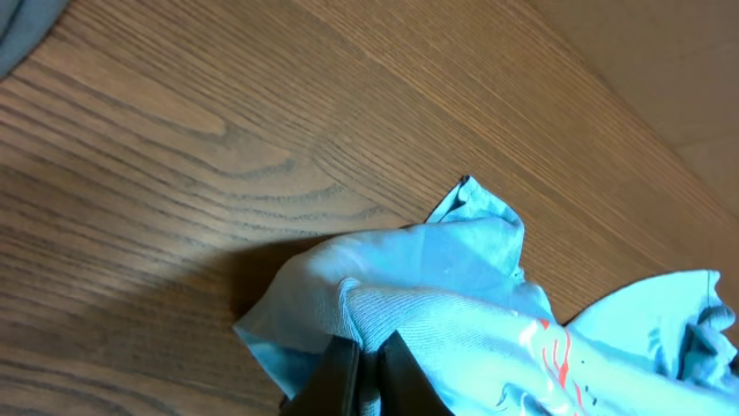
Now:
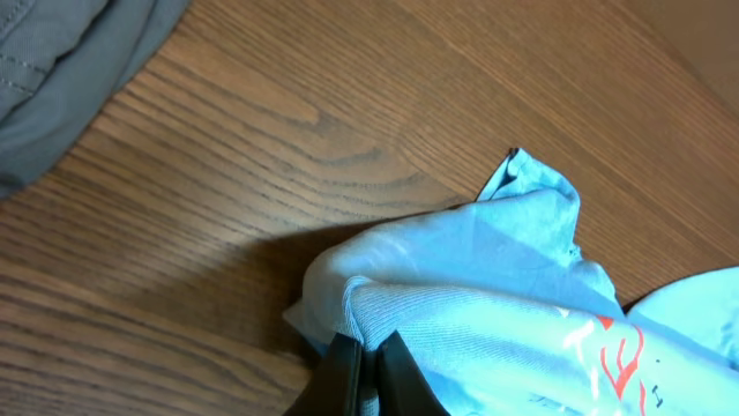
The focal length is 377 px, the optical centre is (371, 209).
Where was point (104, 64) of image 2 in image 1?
out of view
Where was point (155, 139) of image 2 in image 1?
[27, 153]
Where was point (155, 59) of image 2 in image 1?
[26, 65]
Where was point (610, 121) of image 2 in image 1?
[531, 129]
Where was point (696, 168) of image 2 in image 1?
[612, 172]
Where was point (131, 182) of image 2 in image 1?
out of view
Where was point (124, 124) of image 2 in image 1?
out of view
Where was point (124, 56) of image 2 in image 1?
out of view
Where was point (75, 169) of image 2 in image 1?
out of view
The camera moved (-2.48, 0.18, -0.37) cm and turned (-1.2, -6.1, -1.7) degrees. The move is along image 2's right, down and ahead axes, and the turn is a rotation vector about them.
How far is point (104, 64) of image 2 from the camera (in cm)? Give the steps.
Same point in image 1: out of view, so can't triangulate
Depth by eye ≈ 14.5 cm
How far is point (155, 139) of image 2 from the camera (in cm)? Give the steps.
Same point in image 1: (27, 153)
Lens distortion: small
Without the rotation = (27, 153) rotated by (1.2, 6.1, 1.7) degrees = (95, 141)
Parallax in x = 95 - 155 = -60 px
Pixels from centre = 95 - 371 = -276 px
Depth = (focal length * move right - pixels from centre * move ahead) / parallax = (377 * (-2.48) - (-276) * (-0.37)) / (-60) = (-934.96 - 102.12) / (-60) = -1037.08 / (-60) = 17.3 cm
